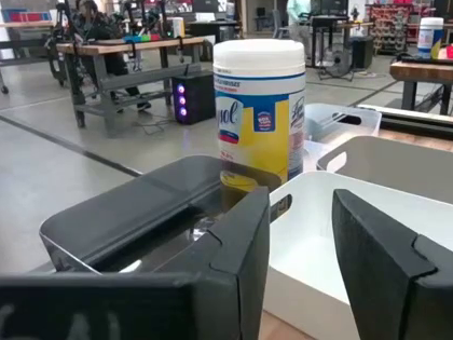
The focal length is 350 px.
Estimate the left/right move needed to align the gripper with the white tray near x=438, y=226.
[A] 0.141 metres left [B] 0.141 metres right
[B]
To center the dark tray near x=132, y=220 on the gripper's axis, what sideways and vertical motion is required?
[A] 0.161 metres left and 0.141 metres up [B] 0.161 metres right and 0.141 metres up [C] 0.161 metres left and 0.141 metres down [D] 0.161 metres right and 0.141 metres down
[C]
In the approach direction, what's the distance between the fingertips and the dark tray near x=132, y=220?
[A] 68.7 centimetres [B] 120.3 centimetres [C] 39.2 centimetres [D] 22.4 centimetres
[D]
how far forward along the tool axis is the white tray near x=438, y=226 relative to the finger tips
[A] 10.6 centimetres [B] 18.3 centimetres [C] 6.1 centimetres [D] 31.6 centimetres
[B]
